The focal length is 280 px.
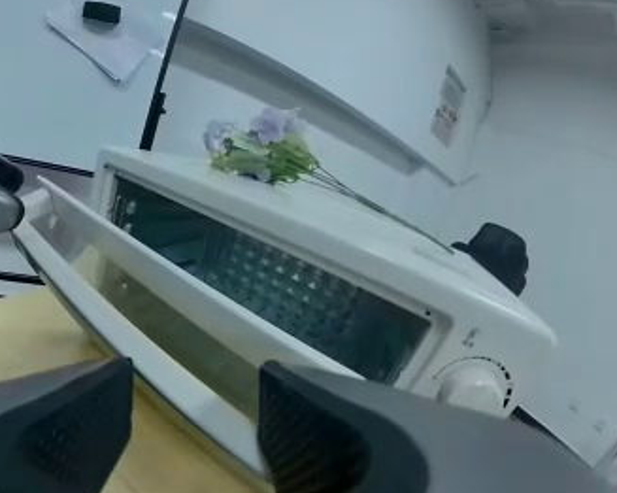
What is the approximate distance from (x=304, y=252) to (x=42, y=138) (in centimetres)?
89.4

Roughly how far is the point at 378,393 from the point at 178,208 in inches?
14.59

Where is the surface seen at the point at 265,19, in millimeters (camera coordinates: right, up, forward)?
(-114, 959, 1012)

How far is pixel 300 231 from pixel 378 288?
2.40 inches

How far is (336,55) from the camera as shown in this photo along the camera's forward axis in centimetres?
133.0

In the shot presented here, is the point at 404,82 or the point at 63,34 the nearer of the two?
the point at 63,34

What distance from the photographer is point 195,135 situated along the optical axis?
1.163 meters

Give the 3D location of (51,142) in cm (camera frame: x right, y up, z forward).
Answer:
(-73.8, 31.4, 57.5)

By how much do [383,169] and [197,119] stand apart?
1472 mm

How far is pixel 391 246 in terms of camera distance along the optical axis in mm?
219

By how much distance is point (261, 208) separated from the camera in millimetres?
199

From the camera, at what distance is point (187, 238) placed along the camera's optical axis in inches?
16.80

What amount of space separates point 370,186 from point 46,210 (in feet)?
7.059

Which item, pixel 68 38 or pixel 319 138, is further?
pixel 319 138

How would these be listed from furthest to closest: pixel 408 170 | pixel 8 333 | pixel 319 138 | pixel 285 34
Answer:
pixel 408 170 → pixel 319 138 → pixel 285 34 → pixel 8 333

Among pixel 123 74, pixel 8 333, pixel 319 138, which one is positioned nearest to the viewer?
pixel 8 333

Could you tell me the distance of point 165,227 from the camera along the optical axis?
0.363 meters

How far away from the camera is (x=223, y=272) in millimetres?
509

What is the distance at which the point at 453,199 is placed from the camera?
286.7 cm

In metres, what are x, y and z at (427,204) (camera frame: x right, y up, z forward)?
(1.116, 0.366, 2.746)

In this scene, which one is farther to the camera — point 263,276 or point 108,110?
point 108,110

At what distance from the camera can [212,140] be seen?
0.297 meters

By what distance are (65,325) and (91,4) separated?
0.860 metres
